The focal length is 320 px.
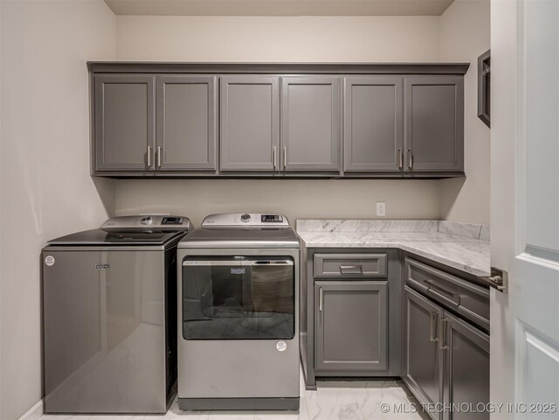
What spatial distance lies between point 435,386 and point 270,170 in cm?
161

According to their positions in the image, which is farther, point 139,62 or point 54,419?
point 139,62

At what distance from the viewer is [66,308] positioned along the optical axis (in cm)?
177

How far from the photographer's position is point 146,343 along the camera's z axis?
1781mm

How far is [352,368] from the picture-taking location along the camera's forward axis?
2014 millimetres

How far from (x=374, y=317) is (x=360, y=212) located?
0.93 meters

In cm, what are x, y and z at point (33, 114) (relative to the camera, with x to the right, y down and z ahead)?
(-133, -52, 172)

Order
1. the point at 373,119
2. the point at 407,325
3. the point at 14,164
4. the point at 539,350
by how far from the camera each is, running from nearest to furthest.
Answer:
the point at 539,350
the point at 14,164
the point at 407,325
the point at 373,119

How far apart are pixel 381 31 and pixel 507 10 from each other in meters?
2.03

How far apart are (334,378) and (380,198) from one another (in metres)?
1.42

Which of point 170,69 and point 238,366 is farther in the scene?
point 170,69

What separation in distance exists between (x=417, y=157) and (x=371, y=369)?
1.48 metres

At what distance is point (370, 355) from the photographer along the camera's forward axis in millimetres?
2016

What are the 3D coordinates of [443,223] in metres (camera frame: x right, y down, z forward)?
(1.31, 0.11, 2.54)

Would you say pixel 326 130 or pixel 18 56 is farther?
pixel 326 130

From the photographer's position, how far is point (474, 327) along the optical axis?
4.13 feet

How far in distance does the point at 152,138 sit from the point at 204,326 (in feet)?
4.44

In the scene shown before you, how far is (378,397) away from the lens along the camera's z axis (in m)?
1.95

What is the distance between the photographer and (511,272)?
859 mm

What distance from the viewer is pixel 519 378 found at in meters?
0.84

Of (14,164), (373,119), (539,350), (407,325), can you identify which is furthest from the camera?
(373,119)

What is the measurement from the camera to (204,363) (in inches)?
71.9

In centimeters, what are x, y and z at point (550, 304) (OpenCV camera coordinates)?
(62, 22, 72)
